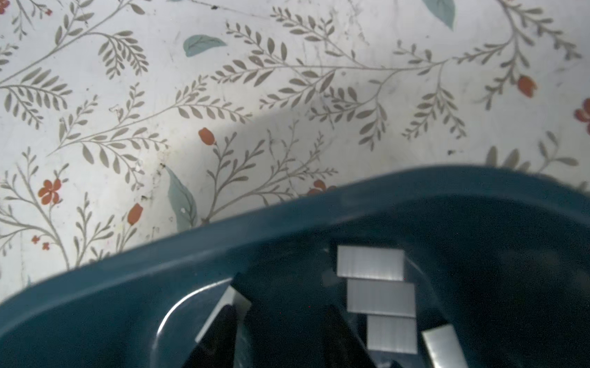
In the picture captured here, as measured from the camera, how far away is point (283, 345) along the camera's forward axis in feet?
0.324

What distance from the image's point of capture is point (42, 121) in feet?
0.384

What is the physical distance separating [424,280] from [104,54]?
191mm

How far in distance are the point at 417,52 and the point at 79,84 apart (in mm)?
178

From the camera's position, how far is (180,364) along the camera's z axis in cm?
9.7

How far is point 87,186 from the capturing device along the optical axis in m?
0.112

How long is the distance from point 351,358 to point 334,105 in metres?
0.097

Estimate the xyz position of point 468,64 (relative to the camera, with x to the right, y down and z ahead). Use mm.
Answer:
(84, -55, 120)

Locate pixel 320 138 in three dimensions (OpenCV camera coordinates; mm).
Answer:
(12, -21, 116)

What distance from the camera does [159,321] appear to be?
0.322 ft

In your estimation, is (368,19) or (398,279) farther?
(368,19)

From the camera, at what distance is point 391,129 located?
0.381ft

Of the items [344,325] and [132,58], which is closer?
[344,325]

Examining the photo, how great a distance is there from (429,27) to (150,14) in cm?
14.8

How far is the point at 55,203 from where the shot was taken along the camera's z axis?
0.365 feet

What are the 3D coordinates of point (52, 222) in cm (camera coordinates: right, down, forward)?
(-12.3, 1.8, 11.0)

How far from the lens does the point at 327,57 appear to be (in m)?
0.121

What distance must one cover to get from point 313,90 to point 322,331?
0.336 ft

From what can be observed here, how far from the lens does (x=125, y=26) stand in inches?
4.88

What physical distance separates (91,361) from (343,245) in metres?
0.099

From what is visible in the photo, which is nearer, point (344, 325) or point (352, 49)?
point (344, 325)

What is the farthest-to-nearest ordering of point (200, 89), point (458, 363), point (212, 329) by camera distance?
point (200, 89) > point (458, 363) > point (212, 329)

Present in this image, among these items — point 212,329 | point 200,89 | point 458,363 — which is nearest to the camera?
point 212,329
